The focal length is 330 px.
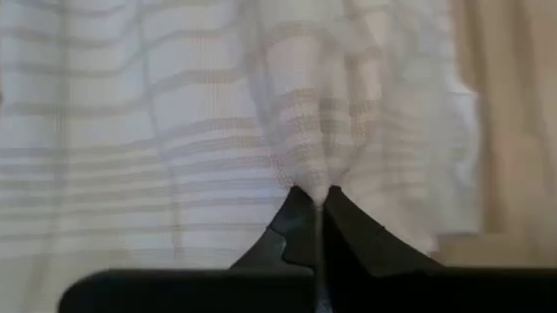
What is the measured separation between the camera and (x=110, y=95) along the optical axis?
0.602 ft

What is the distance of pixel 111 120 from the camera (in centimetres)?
18.1

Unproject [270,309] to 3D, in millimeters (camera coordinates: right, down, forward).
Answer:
(-1, 16, 35)

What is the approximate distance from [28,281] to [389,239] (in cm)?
17.8

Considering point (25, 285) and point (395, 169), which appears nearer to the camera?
point (25, 285)

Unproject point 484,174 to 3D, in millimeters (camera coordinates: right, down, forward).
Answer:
(143, 13, 222)

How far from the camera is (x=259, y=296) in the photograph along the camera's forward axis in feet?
0.112

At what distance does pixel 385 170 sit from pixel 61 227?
0.605 feet

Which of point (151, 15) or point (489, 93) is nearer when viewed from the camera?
point (151, 15)

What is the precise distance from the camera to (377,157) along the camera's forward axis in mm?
202

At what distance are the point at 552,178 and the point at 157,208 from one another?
10.74 inches

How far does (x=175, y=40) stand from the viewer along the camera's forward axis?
186 mm

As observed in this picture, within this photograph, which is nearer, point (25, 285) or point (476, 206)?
point (25, 285)

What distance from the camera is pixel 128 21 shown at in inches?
7.42

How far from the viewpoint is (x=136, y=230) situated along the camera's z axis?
17.2cm

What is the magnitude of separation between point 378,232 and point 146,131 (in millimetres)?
147

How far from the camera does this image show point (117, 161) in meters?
0.178

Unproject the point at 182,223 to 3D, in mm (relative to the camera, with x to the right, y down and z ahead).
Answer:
(-51, 36, 175)

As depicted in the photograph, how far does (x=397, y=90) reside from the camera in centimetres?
21.5

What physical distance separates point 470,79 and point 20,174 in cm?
28.8

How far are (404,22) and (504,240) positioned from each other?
16.6cm
